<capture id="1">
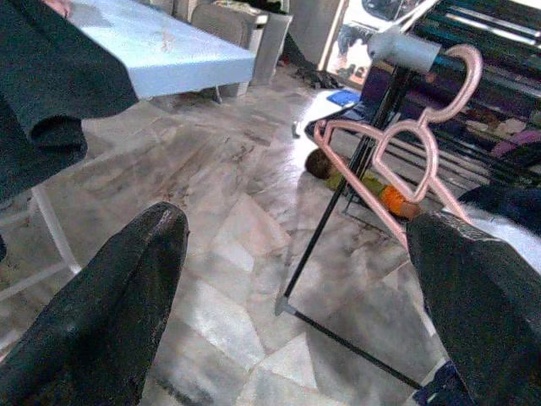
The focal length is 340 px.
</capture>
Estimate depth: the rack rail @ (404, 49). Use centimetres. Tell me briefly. The depth is 29.5 centimeters.
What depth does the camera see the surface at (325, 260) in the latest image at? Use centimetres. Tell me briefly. 112.0 centimeters.
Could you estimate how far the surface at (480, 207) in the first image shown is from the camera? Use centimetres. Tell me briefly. About 40.7 centimeters from the camera.
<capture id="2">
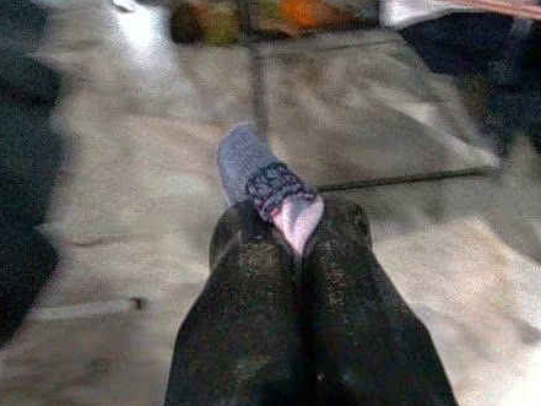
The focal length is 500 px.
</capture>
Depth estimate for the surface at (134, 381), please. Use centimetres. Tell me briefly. It's about 81.1 centimeters away.
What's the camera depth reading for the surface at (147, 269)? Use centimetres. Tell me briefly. Roughly 94.1 centimeters from the viewpoint.
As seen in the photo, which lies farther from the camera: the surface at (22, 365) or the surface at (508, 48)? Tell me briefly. the surface at (22, 365)
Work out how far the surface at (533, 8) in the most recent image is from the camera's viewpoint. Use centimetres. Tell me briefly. Estimated at 47.8 centimeters.
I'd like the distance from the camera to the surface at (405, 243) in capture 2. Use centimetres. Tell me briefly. It's about 95.9 centimeters away.
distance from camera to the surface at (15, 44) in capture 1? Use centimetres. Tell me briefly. I'd estimate 28.1 centimeters.
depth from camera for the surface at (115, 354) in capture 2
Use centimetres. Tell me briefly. Close to 83.8 centimeters.
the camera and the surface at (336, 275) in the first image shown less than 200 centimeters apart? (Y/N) Y.
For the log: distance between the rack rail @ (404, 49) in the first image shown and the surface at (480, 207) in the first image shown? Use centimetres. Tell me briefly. Just about 22.3 centimeters.
